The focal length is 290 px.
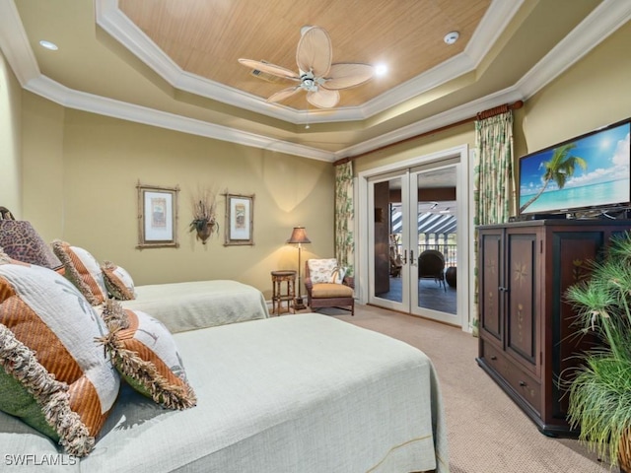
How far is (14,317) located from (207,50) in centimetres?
308

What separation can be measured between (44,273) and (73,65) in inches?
117

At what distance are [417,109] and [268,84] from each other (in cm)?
195

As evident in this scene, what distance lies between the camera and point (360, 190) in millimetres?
5406

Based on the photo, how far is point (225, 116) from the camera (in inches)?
157

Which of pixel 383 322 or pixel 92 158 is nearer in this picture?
pixel 92 158

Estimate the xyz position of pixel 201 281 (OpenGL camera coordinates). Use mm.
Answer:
(-1584, -624, -4004)

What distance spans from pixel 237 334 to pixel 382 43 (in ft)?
9.81

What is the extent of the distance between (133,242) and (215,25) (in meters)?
2.72

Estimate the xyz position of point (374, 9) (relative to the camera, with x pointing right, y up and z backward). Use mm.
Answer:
(493, 1912, -2422)

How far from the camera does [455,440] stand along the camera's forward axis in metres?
1.83

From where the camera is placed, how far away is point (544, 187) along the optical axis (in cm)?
250

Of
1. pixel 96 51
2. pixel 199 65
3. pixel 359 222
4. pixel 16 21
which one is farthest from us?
pixel 359 222

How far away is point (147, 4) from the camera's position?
7.72 feet

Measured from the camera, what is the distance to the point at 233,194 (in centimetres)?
456

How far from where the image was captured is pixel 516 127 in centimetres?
336

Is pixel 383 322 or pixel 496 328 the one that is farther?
pixel 383 322

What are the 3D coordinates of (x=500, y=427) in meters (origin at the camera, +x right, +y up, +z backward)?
(1.25, -1.29, -1.95)

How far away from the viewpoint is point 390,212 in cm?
506

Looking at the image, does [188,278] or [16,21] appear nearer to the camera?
[16,21]

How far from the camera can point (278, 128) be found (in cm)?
442

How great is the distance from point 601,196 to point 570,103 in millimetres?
1124

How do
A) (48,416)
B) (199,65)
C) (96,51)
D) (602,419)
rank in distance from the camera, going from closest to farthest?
(48,416) < (602,419) < (96,51) < (199,65)
